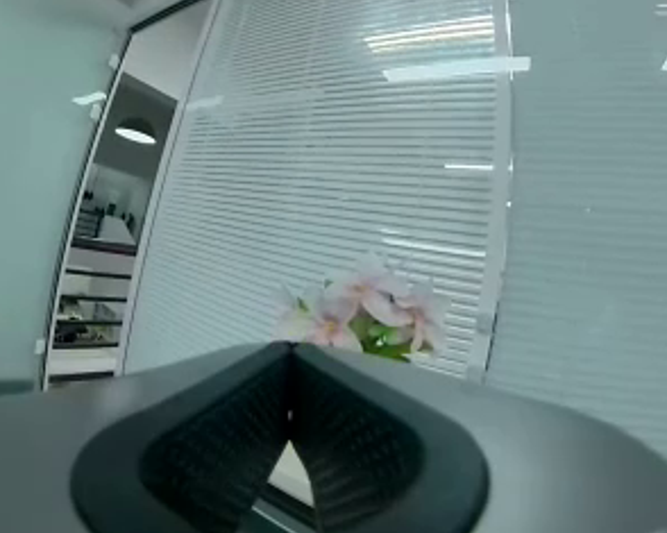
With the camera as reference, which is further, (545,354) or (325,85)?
(325,85)

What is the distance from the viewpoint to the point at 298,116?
2.936ft

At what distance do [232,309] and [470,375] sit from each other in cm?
62.5

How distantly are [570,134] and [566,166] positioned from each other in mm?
65

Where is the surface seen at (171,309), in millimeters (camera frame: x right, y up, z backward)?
(-529, -160, -1081)

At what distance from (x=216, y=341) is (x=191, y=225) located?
0.382 m

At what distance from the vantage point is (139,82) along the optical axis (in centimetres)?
178.9

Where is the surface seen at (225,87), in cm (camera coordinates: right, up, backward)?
(-37.6, 62.1, -104.7)

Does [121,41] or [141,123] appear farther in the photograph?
[141,123]

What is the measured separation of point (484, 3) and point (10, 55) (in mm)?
2136

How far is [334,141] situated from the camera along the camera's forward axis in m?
0.835

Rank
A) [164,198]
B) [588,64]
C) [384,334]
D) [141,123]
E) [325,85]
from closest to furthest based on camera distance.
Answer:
[384,334], [588,64], [325,85], [164,198], [141,123]

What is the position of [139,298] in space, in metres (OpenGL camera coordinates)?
(-0.703, -0.143, -1.164)

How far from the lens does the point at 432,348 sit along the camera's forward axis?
0.993 feet

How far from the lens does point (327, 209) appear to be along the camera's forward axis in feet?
2.727

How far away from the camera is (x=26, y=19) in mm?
1062

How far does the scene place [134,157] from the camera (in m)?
1.918

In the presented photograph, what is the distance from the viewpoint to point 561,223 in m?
0.584

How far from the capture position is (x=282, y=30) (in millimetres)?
950

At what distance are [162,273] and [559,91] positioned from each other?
1.240 meters

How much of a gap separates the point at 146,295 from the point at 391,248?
0.901 m

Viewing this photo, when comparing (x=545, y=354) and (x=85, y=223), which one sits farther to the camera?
(x=85, y=223)

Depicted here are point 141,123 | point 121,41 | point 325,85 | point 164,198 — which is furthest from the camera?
point 141,123
